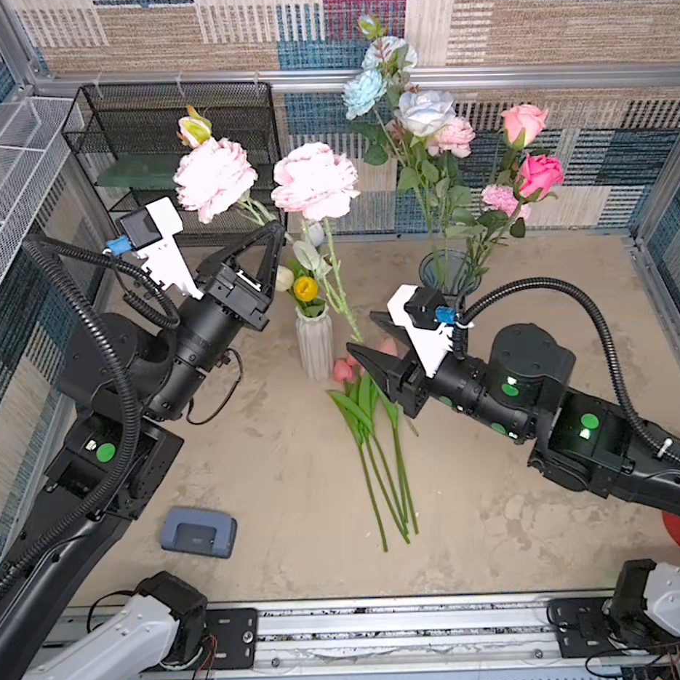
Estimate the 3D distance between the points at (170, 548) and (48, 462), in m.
0.327
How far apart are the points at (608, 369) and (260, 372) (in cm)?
67.4
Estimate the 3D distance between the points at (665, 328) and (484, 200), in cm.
56.3
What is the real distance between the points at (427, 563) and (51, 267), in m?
0.692
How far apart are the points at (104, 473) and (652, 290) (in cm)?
109.8
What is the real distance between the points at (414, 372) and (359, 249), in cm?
68.0
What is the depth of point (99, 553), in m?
0.439
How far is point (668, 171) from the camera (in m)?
1.111
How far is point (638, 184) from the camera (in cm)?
118.0
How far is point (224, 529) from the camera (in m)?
0.816
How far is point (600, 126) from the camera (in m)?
1.073
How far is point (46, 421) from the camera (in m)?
0.999
